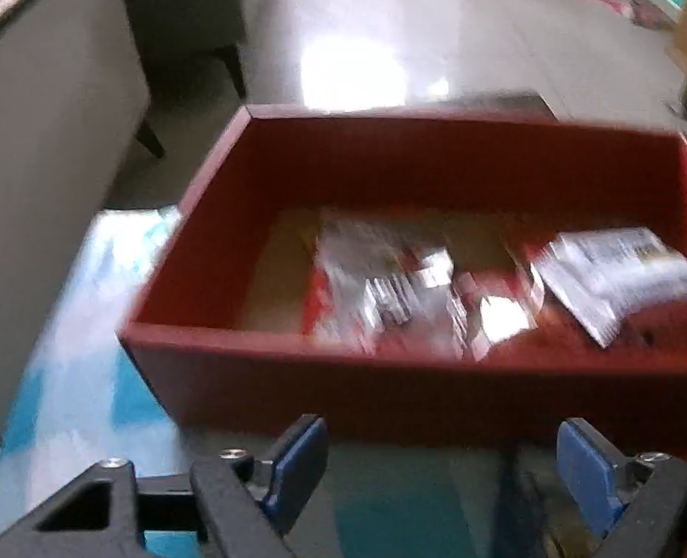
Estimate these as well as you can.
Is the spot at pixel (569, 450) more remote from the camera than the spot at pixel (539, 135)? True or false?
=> False
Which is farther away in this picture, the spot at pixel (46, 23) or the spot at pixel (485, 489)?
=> The spot at pixel (46, 23)
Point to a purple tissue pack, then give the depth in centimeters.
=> No purple tissue pack visible
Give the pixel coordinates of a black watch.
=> No black watch in view
